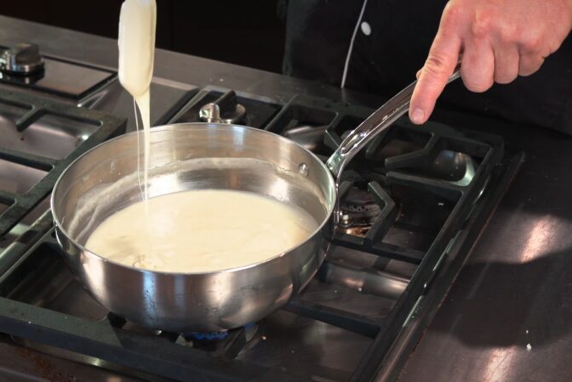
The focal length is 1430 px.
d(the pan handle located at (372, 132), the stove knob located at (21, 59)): 0.44 meters
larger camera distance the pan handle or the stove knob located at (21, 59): The stove knob
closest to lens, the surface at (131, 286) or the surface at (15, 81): The surface at (131, 286)
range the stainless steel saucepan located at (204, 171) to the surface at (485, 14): 0.29 meters
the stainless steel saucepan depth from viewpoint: 1.30 meters
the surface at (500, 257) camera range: 1.23 meters
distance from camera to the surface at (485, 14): 1.23 meters
